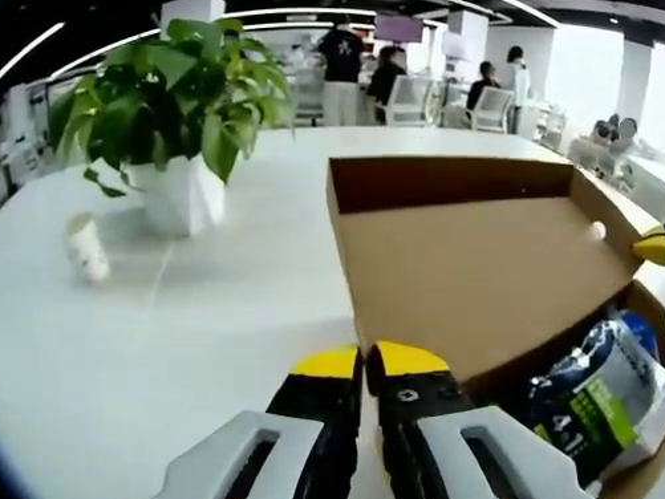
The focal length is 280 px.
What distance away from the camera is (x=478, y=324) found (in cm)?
15.2

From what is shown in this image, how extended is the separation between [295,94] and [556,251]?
303.2 cm

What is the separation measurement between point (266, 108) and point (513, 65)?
3495 millimetres

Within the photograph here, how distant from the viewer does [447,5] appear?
402.3cm

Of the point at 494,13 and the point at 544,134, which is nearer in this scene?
the point at 544,134

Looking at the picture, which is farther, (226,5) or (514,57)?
(226,5)

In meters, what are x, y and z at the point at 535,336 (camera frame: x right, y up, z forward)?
(0.127, -0.061, 0.140)

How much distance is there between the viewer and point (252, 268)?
0.341 m

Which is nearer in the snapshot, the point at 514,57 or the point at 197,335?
the point at 197,335

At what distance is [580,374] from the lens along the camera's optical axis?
0.138m

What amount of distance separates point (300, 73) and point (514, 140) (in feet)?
7.899

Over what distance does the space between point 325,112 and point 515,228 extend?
8.922 feet

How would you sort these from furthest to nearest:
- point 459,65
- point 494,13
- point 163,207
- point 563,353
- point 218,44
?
1. point 494,13
2. point 459,65
3. point 163,207
4. point 218,44
5. point 563,353

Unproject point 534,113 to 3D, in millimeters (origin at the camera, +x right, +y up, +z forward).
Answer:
(2874, 1922, 2928)

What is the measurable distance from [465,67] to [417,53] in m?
2.394

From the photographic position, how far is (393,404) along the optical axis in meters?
0.071

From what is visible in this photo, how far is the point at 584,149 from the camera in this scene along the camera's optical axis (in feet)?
7.429

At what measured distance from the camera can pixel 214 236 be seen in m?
0.393

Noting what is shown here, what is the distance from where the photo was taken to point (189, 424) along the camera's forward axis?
0.184 meters

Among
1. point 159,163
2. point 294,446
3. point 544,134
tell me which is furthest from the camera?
point 544,134

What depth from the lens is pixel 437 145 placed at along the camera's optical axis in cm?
75.0

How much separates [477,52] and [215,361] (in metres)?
6.982

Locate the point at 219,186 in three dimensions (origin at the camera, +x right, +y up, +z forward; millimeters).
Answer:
(-185, 96, 422)
